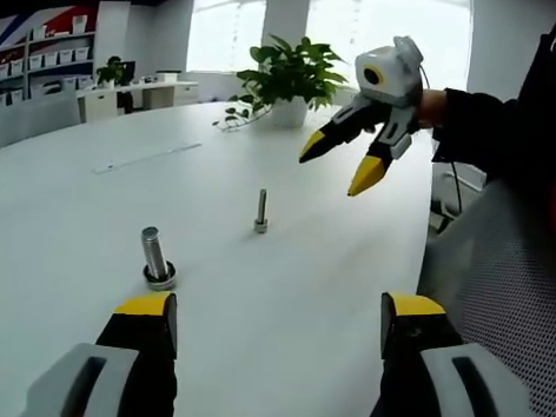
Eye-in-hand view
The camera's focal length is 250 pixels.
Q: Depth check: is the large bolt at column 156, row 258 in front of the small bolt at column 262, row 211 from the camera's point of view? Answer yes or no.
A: yes
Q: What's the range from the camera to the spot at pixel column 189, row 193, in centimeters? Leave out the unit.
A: 40.6
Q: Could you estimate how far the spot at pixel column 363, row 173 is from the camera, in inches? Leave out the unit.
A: 10.1
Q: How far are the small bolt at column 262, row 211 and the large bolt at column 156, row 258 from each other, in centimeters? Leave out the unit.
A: 15.9
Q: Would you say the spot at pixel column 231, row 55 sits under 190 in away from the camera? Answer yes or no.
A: yes
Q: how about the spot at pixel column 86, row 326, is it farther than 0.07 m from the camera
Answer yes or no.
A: yes
